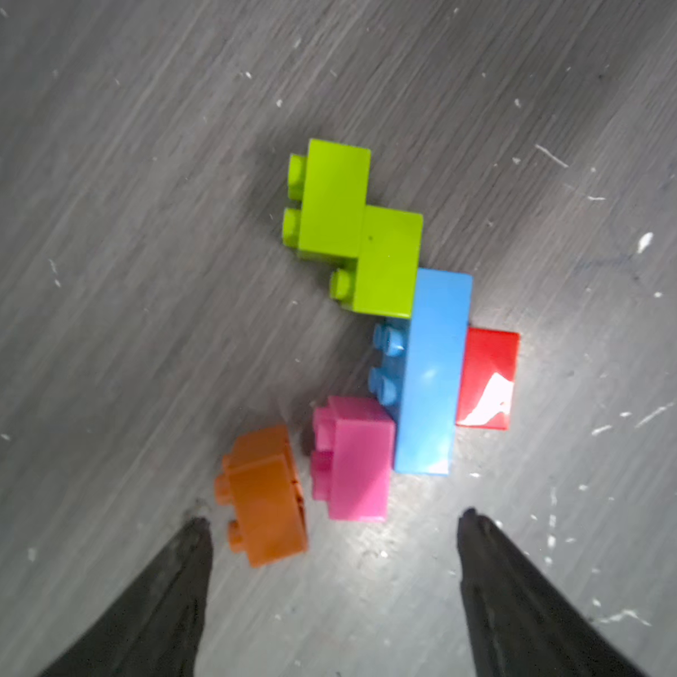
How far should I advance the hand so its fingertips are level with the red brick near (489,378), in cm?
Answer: ~4.4 centimetres.
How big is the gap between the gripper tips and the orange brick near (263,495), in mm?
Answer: ~29 millimetres.
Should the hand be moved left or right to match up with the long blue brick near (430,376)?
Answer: Right.
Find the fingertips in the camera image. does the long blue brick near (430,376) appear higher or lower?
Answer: Higher.
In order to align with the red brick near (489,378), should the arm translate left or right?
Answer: Right.
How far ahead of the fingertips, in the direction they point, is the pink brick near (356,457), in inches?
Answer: ~1.1 inches.
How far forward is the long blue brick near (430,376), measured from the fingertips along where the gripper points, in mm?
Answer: ~39 millimetres.
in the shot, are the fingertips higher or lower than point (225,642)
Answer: Higher.
